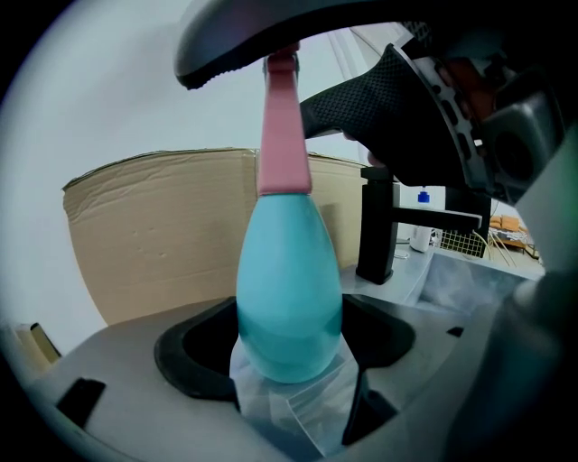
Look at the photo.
Comparing the surface at (191, 278) and the surface at (265, 279), the smaller distance from the camera belongs to the surface at (265, 279).
Measured point to point, the surface at (298, 284) and the surface at (269, 181) are 5.3 cm apart.
The picture puts the surface at (296, 189) at a depth of 6.7 cm.
The depth of the surface at (233, 124) is 16.0 cm.
The 3D distance between the surface at (191, 278) and the surface at (296, 189) comes to 18.6 cm.
The range from the camera to the surface at (287, 337) is 6.0 cm.
The distance from the camera to the surface at (298, 284) is 6.0 cm.
